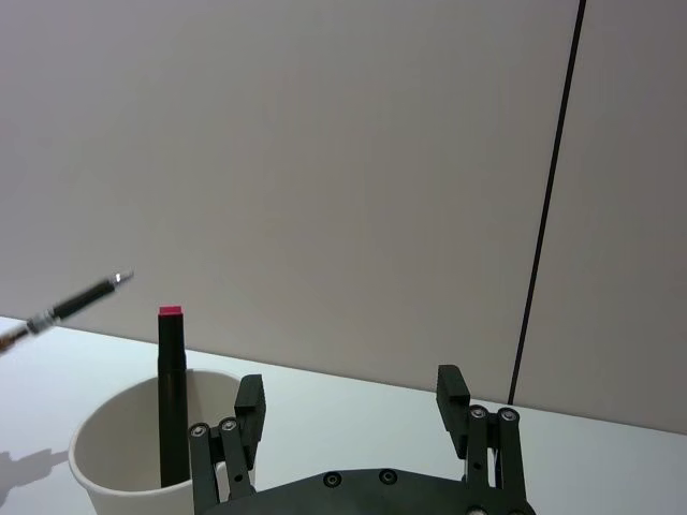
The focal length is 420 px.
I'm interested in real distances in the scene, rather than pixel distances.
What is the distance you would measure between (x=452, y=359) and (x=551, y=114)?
8.95 inches

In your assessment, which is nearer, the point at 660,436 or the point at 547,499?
the point at 547,499

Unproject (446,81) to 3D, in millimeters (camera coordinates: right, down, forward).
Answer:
(79, -134, 318)

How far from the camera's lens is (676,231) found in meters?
0.308

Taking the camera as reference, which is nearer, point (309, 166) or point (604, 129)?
point (604, 129)

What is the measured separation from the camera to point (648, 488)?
12.50 inches

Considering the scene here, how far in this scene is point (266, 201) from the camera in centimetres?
39.7

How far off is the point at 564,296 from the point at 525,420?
12.0 cm

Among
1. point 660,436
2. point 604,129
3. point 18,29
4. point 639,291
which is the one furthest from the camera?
point 18,29

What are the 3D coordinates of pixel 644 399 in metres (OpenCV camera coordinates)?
(0.261, 0.122, 0.360)

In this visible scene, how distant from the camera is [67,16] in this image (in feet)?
1.271

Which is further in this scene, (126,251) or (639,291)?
(126,251)

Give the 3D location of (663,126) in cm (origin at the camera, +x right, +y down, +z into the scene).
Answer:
(22.2, -9.1, 28.8)

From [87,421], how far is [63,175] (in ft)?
1.098

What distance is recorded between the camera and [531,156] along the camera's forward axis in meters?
0.320

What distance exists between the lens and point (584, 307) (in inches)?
13.71

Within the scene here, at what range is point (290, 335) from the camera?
0.442 m

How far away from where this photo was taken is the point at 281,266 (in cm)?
41.6

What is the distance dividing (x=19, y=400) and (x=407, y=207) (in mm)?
414

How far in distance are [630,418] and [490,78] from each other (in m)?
0.317

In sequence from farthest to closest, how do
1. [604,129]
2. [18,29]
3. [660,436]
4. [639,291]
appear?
1. [18,29]
2. [660,436]
3. [639,291]
4. [604,129]

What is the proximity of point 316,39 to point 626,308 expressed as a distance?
33.0 cm

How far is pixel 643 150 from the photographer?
0.297 m
